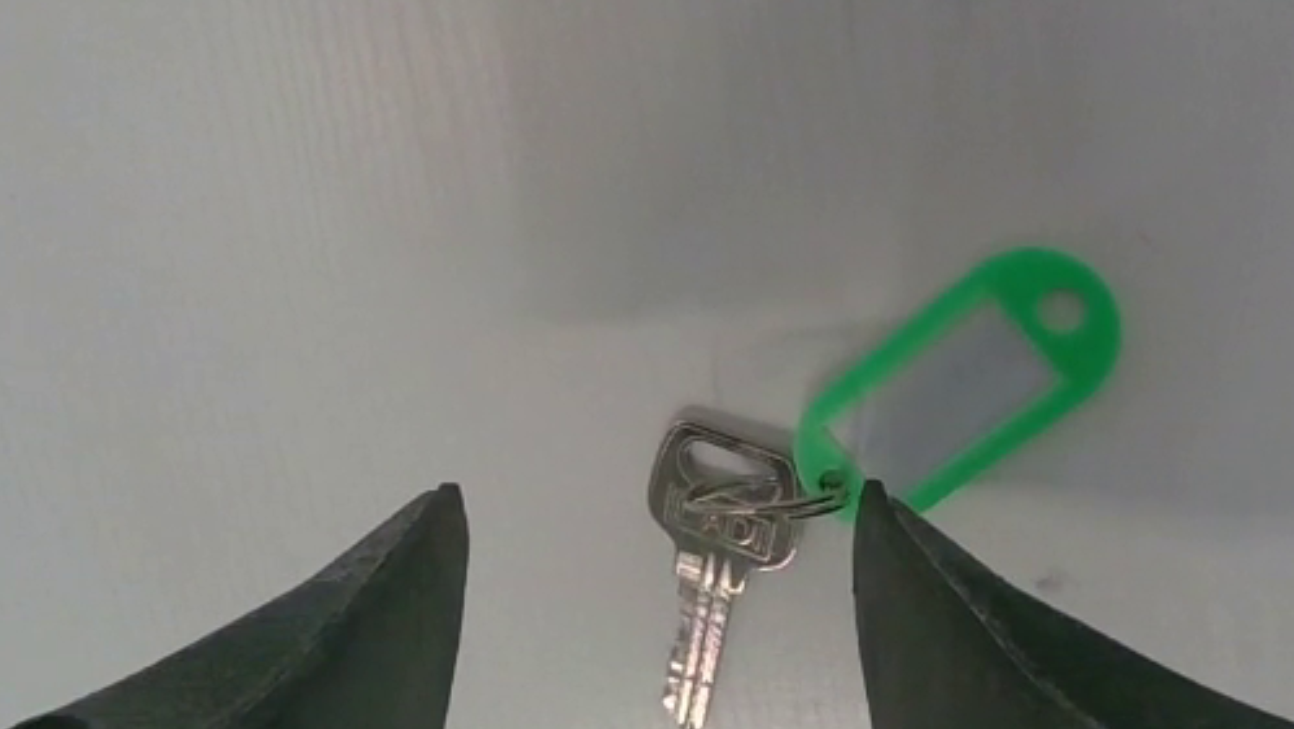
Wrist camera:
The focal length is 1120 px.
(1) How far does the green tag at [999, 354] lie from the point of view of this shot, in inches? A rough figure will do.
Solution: The green tag at [999, 354] sits about 6 in away.
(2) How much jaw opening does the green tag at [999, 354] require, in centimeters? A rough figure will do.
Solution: 2 cm, roughly.
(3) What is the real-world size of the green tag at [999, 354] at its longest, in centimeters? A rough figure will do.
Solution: I make the green tag at [999, 354] about 4 cm.
